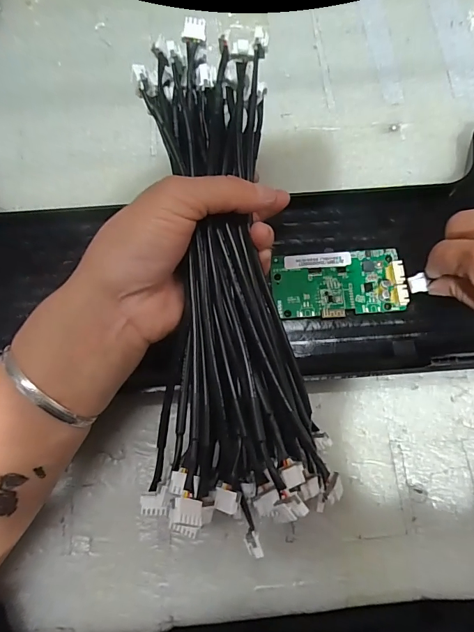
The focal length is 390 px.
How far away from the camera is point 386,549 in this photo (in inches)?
9.77

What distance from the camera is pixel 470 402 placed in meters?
0.27

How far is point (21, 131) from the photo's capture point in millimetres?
339

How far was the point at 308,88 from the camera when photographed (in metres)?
0.34

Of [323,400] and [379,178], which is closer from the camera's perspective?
[323,400]

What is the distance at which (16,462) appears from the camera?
0.19m

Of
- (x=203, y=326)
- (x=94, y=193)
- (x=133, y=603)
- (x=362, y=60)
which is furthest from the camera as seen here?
(x=362, y=60)

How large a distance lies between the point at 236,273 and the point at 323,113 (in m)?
0.21

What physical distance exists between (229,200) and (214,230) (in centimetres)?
2.0

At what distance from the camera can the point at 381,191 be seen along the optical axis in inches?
12.38

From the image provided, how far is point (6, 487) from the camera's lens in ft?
0.62

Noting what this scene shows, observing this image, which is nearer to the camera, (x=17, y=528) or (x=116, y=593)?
(x=17, y=528)

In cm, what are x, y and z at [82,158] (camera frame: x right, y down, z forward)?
(-12.9, -13.2, 32.7)

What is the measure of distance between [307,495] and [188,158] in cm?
18.7

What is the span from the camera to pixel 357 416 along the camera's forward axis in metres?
0.27

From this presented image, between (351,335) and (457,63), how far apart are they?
0.890 ft

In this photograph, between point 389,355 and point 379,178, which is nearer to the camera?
point 389,355

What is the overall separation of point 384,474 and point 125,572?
0.18 metres

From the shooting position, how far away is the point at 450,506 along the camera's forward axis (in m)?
0.25

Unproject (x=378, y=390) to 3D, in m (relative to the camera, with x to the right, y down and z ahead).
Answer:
(0.099, 0.053, 0.276)

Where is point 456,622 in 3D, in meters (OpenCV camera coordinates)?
(0.139, 0.195, 0.250)

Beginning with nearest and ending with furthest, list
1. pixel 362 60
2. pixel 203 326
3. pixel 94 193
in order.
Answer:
pixel 203 326
pixel 94 193
pixel 362 60
